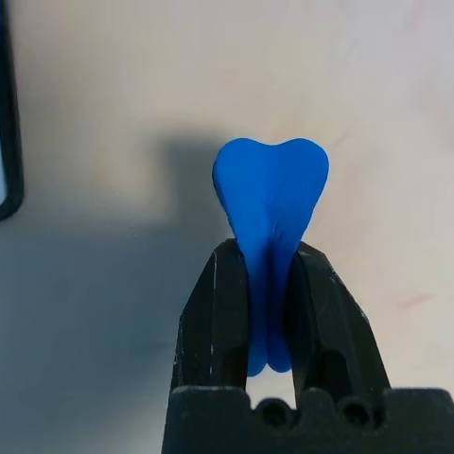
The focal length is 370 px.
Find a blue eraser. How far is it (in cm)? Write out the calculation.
Location: (269, 184)
Edge pixels: (267, 363), (271, 146)
Span in pixels = √((271 − 267)² + (363 − 146)²) = 217 px
Real span ≈ 6.3 cm
Distance = focal length × real span / span in pixels = 370 × 6.3 / 217 = 10.7 cm
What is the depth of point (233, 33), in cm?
14.9
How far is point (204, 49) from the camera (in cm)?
14.7
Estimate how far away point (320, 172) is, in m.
0.102
